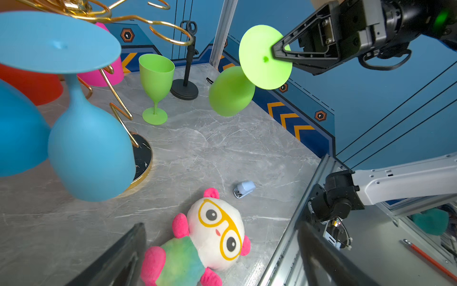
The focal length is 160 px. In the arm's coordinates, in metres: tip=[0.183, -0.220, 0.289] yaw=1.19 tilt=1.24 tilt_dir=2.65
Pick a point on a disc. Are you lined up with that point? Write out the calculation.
Disc: at (267, 72)
Where the gripper would land if lowered vertically: (174, 277)
Offset right in the picture ≈ 0.052 m
Offset up in the picture ≈ 0.169 m
Picture right, in the arm's axes = (cos(yaw), sin(yaw)) = (cos(1.19), sin(1.19)) = (0.372, 0.928)
Picture up, in the arm's axes = (-sin(yaw), cos(yaw)) = (-0.928, 0.372)
Move = offset right * picture right + offset up * picture up = 0.052 * (0.372, 0.928) + 0.169 * (-0.928, 0.372) = (-0.137, 0.111) m
Target = tip + move = (0.183, -0.220) + (-0.137, 0.111) = (0.046, -0.109) m
Length of the move = sqrt((-0.137)^2 + 0.111^2) = 0.176 m
Lined up (within 0.02 m)? 0.176 >= 0.02, so no
